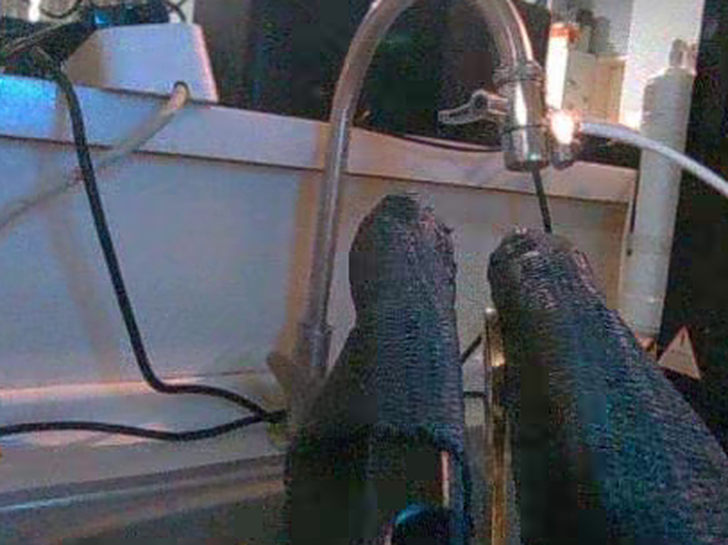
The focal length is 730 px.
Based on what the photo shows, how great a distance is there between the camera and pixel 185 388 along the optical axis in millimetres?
472

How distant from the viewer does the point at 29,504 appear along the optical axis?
417 mm

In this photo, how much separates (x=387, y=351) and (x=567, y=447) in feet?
0.063

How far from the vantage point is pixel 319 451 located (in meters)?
0.067

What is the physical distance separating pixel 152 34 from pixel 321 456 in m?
0.422

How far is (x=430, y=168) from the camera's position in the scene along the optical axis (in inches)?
23.02

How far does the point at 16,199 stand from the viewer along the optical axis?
1.449ft

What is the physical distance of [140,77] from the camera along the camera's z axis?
0.438 m

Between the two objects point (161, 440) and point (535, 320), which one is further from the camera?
point (161, 440)

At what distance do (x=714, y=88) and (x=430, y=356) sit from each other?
0.596 m

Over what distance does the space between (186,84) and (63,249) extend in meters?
0.127

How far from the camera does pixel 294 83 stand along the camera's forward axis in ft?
2.007

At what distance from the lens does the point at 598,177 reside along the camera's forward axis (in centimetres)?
70.5

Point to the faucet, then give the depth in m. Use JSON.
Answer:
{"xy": [521, 120], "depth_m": 0.351}

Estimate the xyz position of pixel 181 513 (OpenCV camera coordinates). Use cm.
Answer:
(-10.5, 13.9, 43.4)

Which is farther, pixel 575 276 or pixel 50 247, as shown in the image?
pixel 50 247

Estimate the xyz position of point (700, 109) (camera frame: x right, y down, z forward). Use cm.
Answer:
(28.3, -13.6, 58.6)

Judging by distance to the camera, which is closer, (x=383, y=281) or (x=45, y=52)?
(x=383, y=281)
